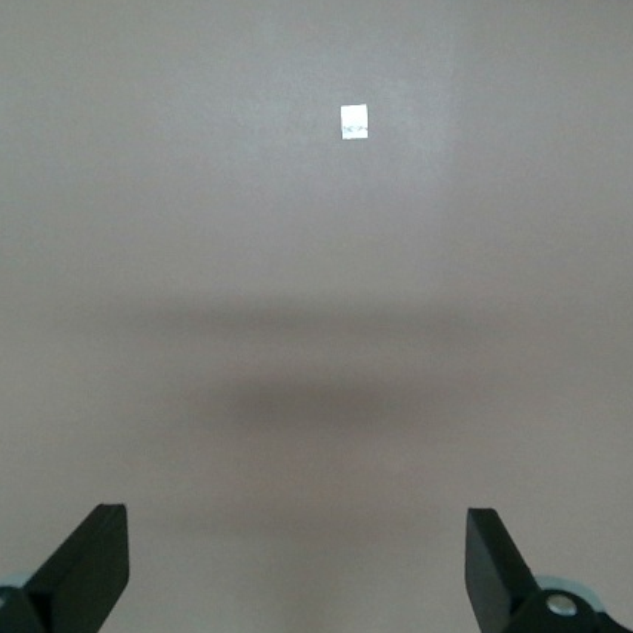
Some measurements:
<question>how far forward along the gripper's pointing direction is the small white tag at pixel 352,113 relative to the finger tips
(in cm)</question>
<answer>Around 38.2 cm.</answer>
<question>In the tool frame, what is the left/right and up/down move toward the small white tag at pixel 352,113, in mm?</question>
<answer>Right 25 mm / up 202 mm.</answer>
